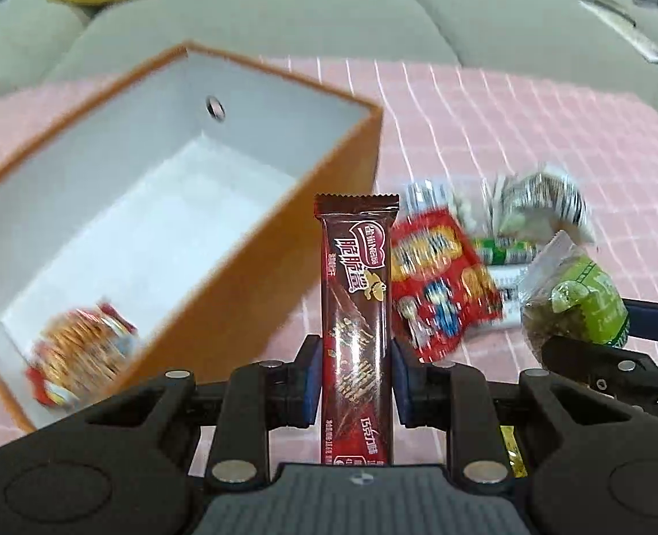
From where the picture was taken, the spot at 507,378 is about 29.2 cm away.
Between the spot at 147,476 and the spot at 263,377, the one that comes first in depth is the spot at 147,476.
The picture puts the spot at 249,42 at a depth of 57.7 cm.
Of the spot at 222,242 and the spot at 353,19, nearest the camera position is the spot at 222,242.
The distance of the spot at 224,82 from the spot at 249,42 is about 27.5 cm.
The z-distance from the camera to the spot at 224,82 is 36.1 cm.
